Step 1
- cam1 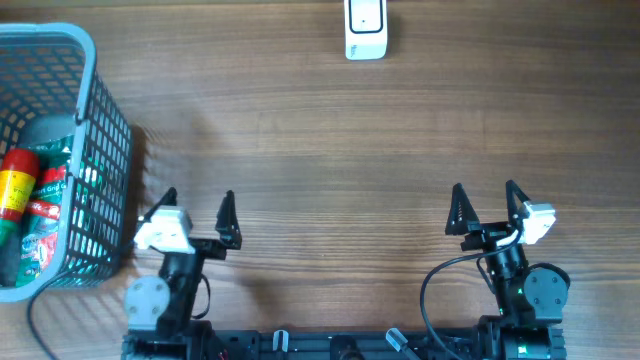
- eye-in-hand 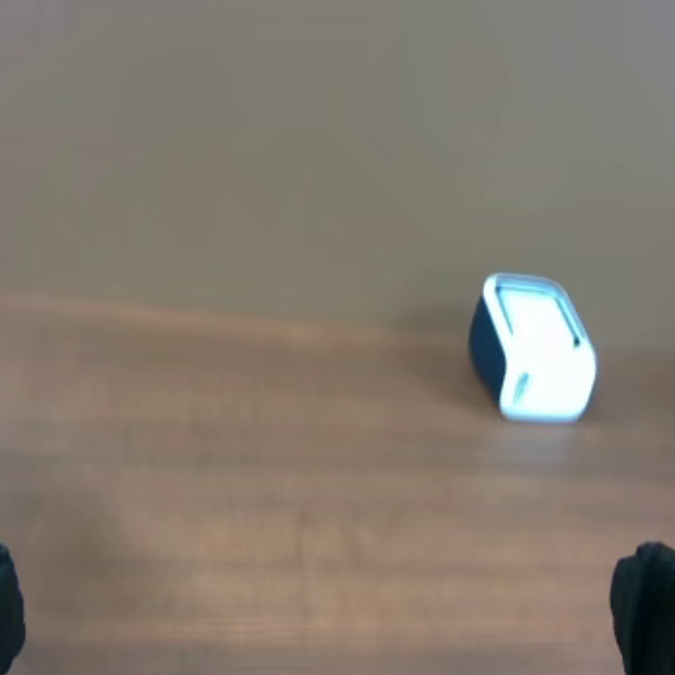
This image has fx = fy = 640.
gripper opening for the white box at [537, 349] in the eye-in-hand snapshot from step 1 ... 11 centimeters
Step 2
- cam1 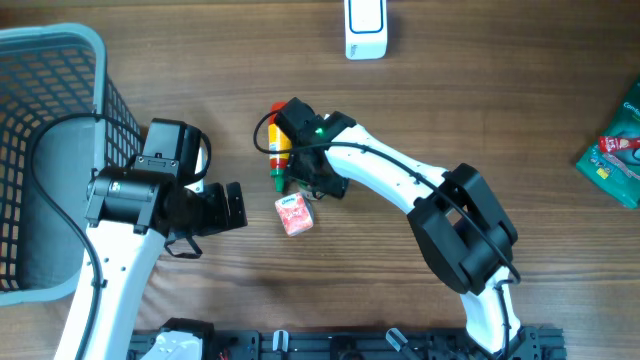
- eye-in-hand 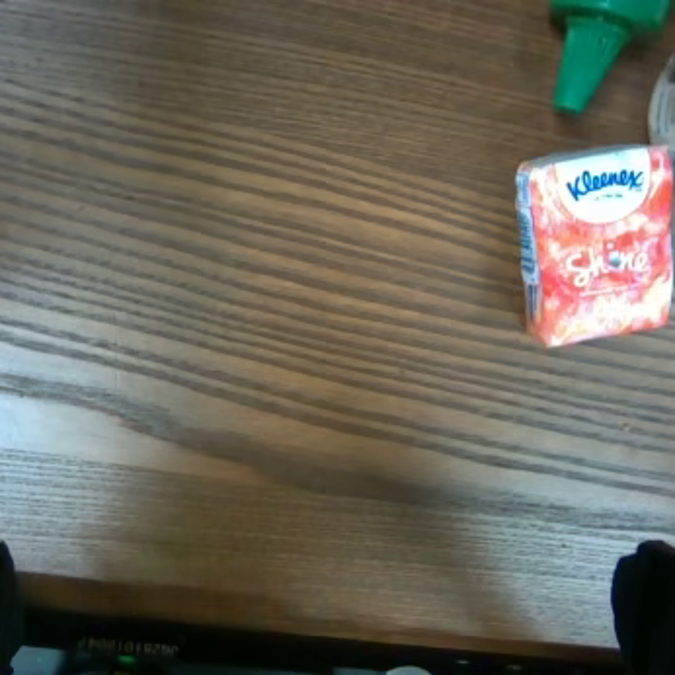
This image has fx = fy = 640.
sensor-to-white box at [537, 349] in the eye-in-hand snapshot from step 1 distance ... 55 centimeters
